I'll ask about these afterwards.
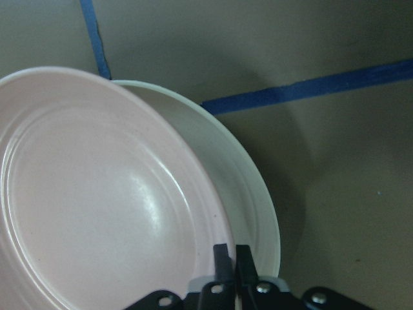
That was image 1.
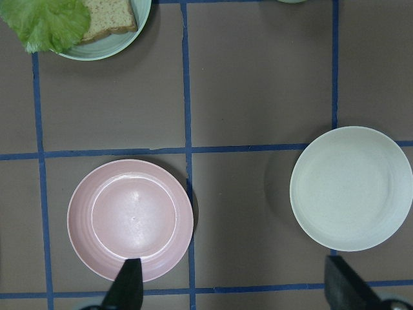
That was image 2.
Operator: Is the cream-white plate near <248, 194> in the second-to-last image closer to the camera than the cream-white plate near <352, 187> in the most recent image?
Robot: yes
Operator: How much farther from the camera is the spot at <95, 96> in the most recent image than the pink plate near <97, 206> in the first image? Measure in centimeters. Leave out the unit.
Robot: 31.4
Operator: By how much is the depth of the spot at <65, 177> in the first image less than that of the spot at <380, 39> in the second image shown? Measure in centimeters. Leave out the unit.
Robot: 31.0
